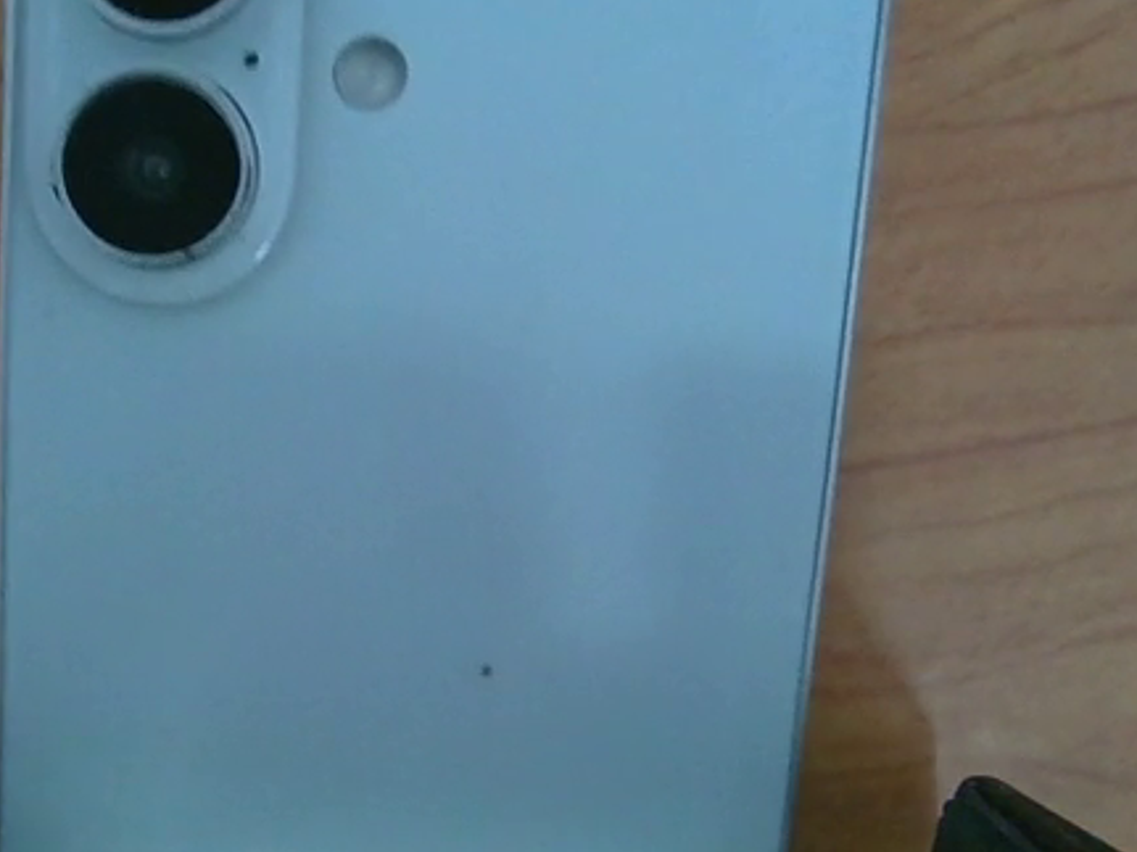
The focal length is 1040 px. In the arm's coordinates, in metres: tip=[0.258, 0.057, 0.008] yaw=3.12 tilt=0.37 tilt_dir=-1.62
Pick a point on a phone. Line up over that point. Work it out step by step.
Phone: pixel (436, 185)
Where the gripper would land: (455, 808)
Offset right in the picture ≈ -0.001 m
Offset up in the picture ≈ 0.056 m
Picture right, in the arm's axes = (cos(yaw), sin(yaw)) = (cos(3.12), sin(3.12)) = (-1.000, 0.022)
Picture up, in the arm's axes = (-sin(yaw), cos(yaw)) = (-0.022, -1.000)
Move = offset right × picture right + offset up × picture up = -0.001 × (-1.000, 0.022) + 0.056 × (-0.022, -1.000) = (0.000, -0.056) m
Target = tip + move = (0.258, 0.057) + (0.000, -0.056) = (0.258, 0.001) m
Length of the move = √(0.000² + (-0.056)²) = 0.056 m
Lined up before the move (within 0.02 m)? 0.056 ≥ 0.02, so no
